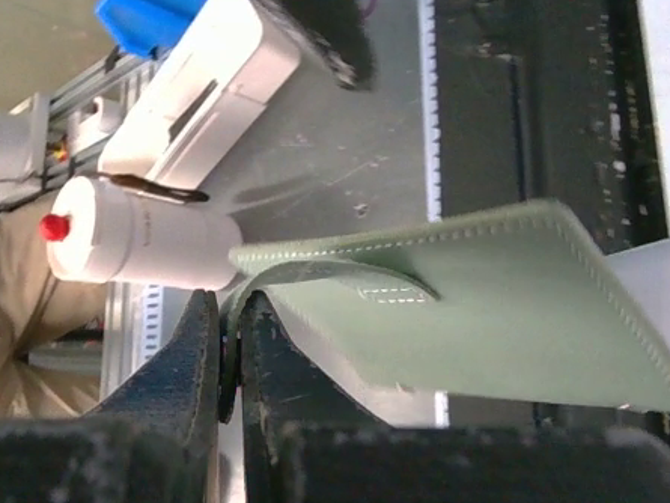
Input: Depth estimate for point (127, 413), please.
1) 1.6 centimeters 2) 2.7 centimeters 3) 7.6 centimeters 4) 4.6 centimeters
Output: 3)
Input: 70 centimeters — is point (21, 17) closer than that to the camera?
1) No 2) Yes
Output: 1)
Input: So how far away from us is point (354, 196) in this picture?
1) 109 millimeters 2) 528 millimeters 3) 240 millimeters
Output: 2)
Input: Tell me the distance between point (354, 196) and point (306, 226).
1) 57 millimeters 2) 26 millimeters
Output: 1)
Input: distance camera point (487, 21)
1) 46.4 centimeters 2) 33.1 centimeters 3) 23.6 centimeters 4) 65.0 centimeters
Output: 1)
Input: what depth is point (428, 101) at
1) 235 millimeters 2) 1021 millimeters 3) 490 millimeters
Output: 3)
